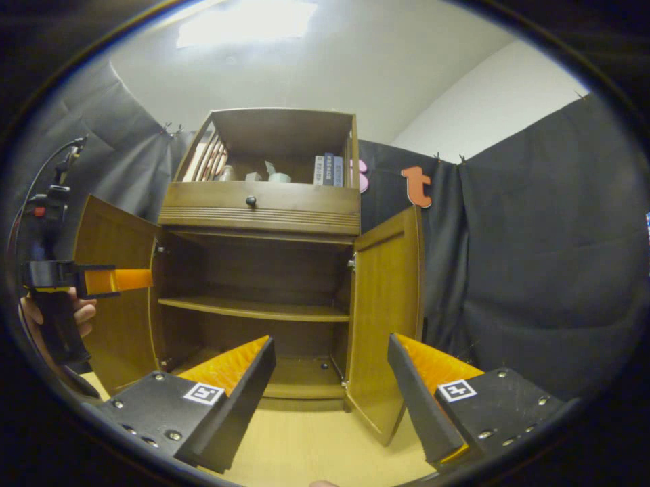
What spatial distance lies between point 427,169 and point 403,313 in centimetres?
125.8

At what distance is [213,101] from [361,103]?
1.733m

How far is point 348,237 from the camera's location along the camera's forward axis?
22.57 inches

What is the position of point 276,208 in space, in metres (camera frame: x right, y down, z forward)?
(-0.126, -0.103, 0.551)

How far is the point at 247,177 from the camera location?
2.797 ft

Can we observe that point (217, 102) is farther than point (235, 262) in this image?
Yes

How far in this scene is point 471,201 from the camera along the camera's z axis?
1102mm

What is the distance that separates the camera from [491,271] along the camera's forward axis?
87.2 centimetres

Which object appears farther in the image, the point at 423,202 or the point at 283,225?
the point at 423,202

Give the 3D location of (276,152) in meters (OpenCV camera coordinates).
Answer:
(-0.247, -0.524, 0.998)

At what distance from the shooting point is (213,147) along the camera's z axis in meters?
0.775

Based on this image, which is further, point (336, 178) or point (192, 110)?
point (192, 110)

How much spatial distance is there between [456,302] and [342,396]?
2.739 feet

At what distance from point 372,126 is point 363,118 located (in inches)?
7.26

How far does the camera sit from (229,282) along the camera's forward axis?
2.656ft

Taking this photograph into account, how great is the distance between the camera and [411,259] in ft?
0.961

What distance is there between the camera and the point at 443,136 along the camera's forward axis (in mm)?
1564
